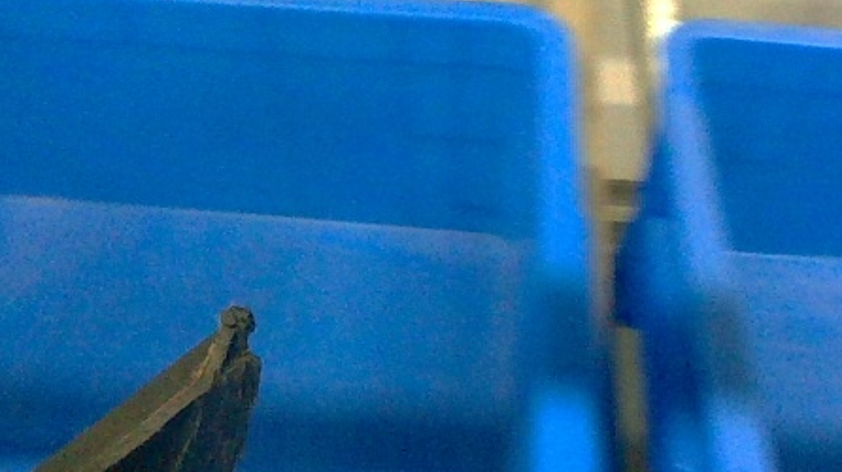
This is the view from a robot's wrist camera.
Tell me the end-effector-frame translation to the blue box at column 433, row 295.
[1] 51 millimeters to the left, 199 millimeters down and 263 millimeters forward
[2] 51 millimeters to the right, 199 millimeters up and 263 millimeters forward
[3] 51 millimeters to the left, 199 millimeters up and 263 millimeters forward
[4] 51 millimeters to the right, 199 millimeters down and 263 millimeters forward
[1]
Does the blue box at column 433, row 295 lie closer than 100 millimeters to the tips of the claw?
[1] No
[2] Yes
[1]
